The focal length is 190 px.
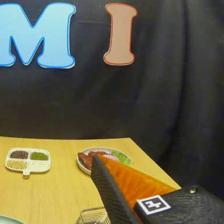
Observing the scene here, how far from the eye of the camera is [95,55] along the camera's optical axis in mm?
806

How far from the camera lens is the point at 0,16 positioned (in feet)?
2.034

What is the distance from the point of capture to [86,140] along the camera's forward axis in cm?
91.6

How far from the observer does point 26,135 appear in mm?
815

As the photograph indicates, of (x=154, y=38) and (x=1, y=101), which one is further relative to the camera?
(x=154, y=38)

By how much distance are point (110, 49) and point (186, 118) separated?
1.896ft

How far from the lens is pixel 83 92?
83.8cm

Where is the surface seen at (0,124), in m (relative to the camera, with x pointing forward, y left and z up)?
(0.761, 0.491, -0.078)

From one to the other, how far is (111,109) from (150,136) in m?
0.296

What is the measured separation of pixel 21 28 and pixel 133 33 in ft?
1.690

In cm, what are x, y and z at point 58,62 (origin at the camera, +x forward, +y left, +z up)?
(76.0, 21.6, 23.7)

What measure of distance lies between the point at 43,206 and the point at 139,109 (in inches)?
26.20

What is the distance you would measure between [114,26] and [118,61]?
0.610ft

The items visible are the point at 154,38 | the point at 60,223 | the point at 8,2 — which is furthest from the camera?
the point at 154,38

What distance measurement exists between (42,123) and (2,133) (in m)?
0.197

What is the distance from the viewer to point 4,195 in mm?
440

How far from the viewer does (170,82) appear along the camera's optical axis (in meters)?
0.970

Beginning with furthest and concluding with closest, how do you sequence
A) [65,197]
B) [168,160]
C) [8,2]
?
[168,160]
[8,2]
[65,197]

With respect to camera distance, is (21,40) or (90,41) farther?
(90,41)

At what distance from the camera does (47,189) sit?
522 mm

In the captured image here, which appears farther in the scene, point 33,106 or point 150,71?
point 150,71

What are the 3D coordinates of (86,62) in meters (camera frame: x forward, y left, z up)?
(0.803, 0.103, 0.243)

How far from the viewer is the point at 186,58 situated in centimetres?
97.7
